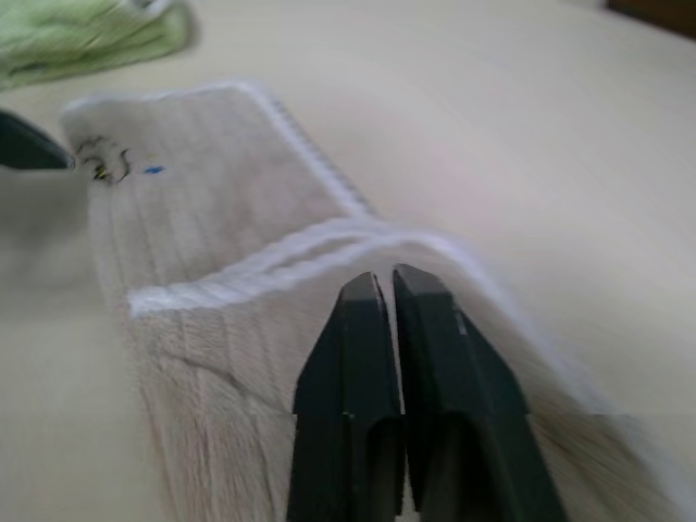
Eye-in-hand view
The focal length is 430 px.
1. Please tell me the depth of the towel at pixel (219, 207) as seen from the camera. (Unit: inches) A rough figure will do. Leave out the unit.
8
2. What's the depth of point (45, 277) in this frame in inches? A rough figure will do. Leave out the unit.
7
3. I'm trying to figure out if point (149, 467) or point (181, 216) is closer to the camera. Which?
point (149, 467)
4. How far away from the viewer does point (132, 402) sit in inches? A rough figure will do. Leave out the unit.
6
